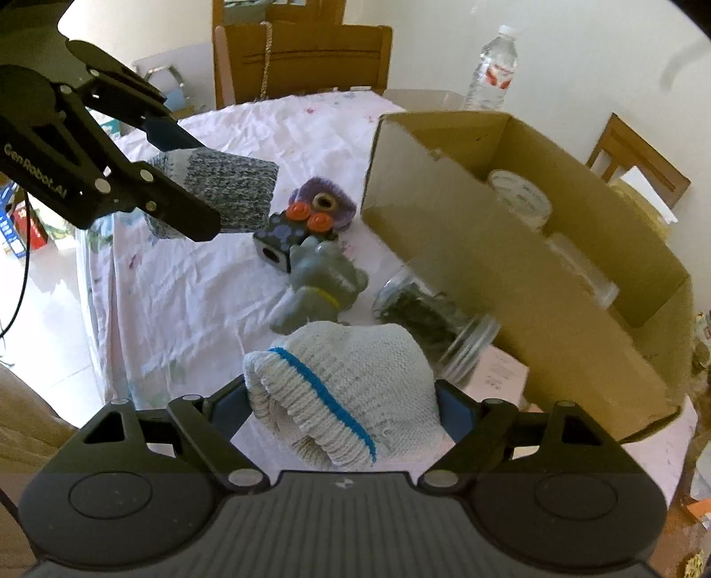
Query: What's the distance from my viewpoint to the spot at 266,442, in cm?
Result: ~18.1 centimeters
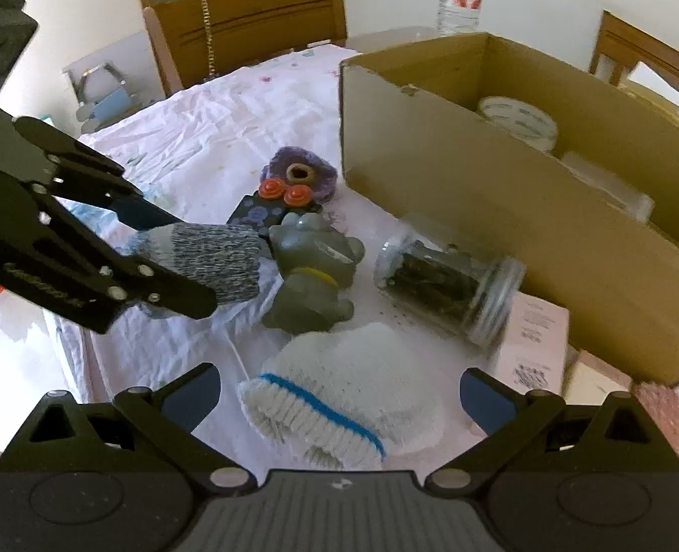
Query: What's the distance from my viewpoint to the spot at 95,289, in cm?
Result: ~11.3 centimeters
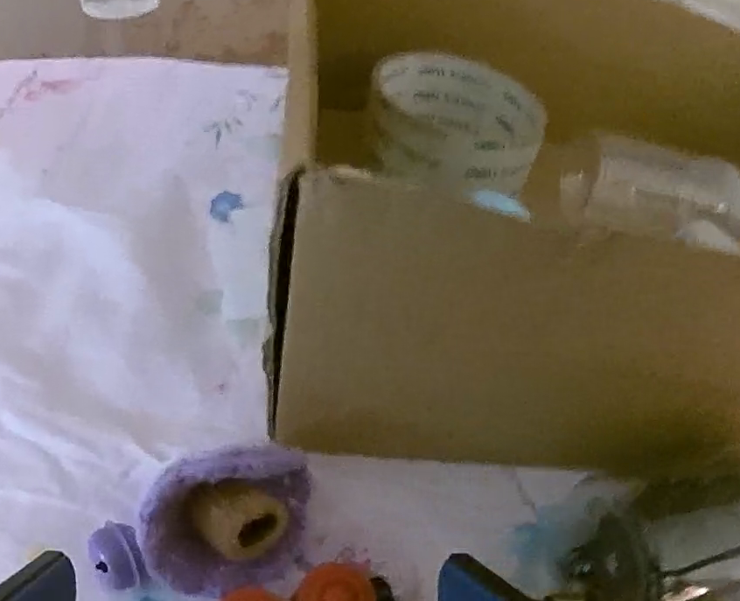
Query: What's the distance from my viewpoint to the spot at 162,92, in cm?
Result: ~33.2 centimeters
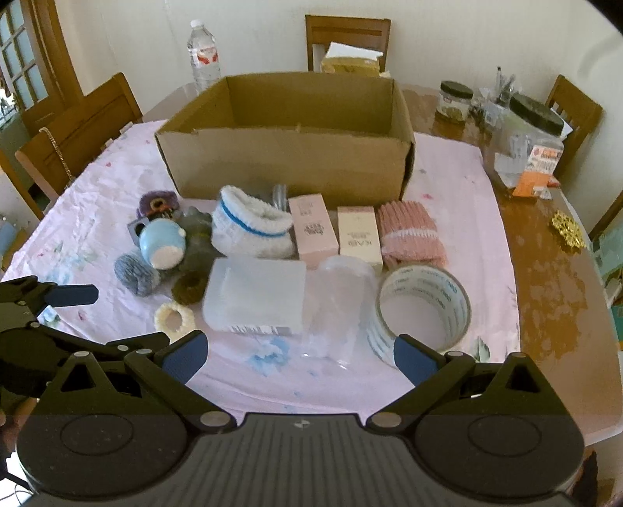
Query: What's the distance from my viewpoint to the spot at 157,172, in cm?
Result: ~42.6 centimeters
